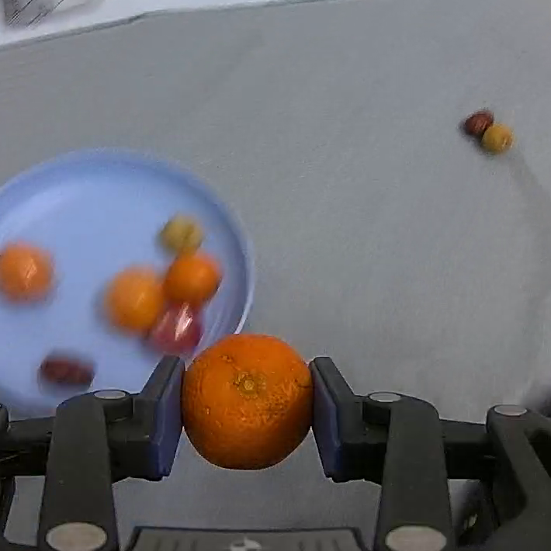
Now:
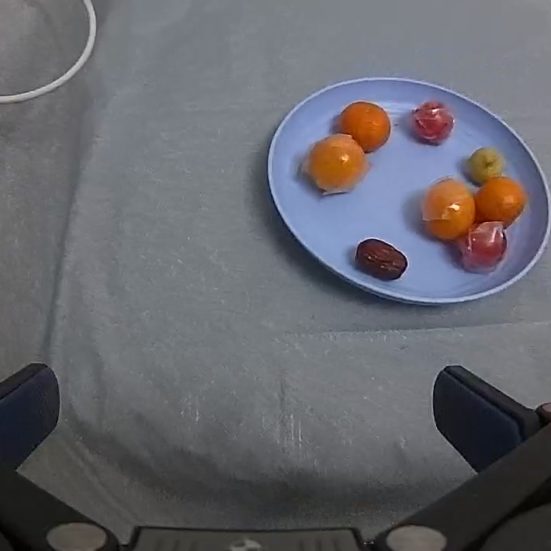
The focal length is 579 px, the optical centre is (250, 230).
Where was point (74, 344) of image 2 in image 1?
out of view
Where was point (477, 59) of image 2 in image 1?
[184, 101]
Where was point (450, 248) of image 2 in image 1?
[144, 339]
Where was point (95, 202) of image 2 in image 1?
out of view
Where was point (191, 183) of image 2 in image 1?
out of view
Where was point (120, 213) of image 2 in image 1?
out of view
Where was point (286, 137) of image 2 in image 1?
out of view
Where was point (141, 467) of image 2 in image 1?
out of view
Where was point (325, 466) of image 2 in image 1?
out of view
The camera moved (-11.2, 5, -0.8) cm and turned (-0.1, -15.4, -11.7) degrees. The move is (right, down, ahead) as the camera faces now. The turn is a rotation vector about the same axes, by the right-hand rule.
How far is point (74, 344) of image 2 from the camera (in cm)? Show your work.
Same point in image 1: out of view, so can't triangulate
Depth ≈ 32.7 cm
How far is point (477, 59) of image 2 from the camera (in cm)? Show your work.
Same point in image 1: (184, 101)
Lens distortion: too large to triangulate
Depth ≈ 48.5 cm
